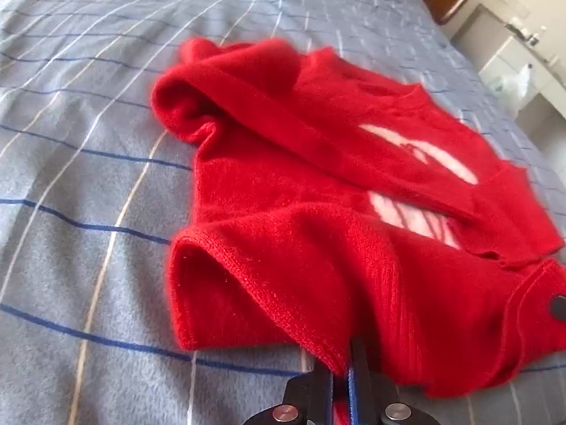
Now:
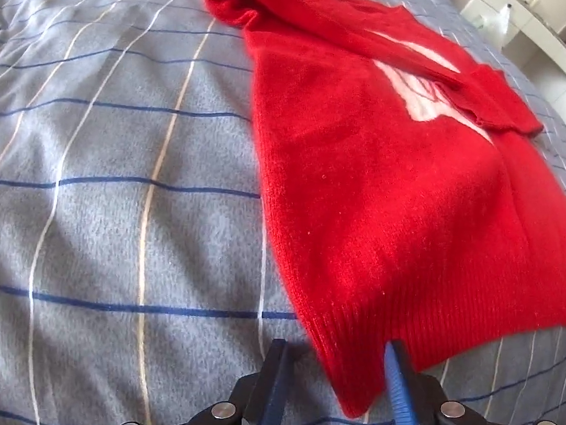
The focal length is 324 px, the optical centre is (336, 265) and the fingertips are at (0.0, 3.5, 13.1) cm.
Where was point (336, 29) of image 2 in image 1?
[324, 148]
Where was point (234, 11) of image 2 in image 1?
[187, 122]
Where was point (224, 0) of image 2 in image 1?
[175, 106]
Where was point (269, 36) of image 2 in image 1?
[228, 170]
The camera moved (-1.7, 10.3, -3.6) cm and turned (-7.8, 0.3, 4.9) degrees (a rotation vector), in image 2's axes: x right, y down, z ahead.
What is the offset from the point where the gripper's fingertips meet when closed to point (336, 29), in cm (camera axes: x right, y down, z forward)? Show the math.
In image 1: (324, 148)
Lens distortion: too large to triangulate
Estimated depth ≈ 22.7 cm
Right of the camera ≈ -0.1 cm
Down from the camera ≈ -20.5 cm
From the fingertips = (right, down, depth) − fingertips = (-0.1, -20.5, 22.7) − (0.0, 3.5, 13.1) = (-0.1, -24.0, 9.6) cm
Between the fingers? no
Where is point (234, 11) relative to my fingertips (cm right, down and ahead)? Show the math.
In image 1: (187, 122)
Lens distortion: too large to triangulate
Estimated depth ≈ 19.1 cm
Right of the camera ≈ -8.3 cm
Down from the camera ≈ -20.4 cm
From the fingertips = (right, down, depth) − fingertips = (-8.3, -20.4, 19.1) − (0.0, 3.5, 13.1) = (-8.3, -23.9, 6.0) cm
Between the fingers? no
